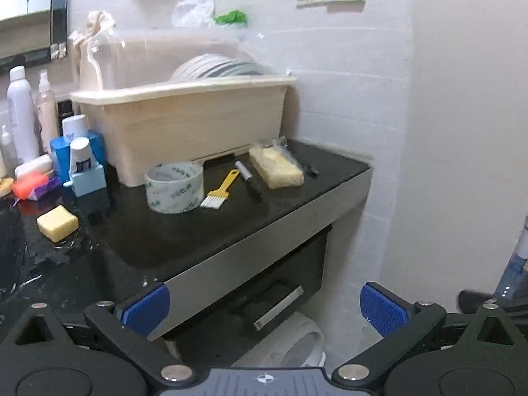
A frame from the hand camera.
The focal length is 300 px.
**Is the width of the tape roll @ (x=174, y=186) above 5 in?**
No.

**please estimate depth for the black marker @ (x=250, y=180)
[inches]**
19 in.

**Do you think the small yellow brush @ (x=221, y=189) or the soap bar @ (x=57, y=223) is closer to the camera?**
The soap bar.

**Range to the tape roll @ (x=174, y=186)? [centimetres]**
37 cm.

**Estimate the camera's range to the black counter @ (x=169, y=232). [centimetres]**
35 cm.

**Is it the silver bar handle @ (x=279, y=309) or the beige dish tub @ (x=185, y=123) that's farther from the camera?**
The silver bar handle.

